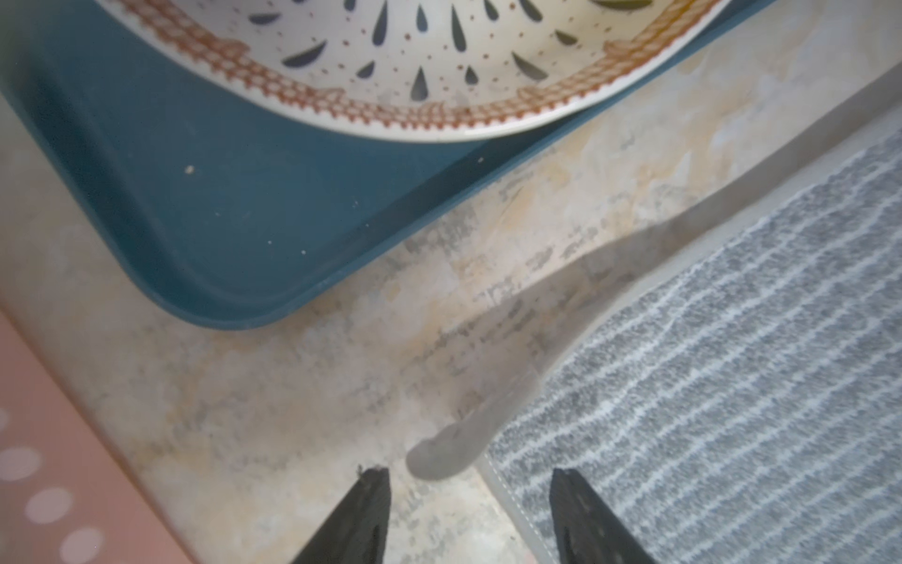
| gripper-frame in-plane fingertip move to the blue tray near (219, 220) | 8.0 centimeters to the left, 6.0 centimeters up. |
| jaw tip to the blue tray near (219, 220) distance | 10.9 centimeters. |
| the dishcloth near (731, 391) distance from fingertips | 11.4 centimeters. |
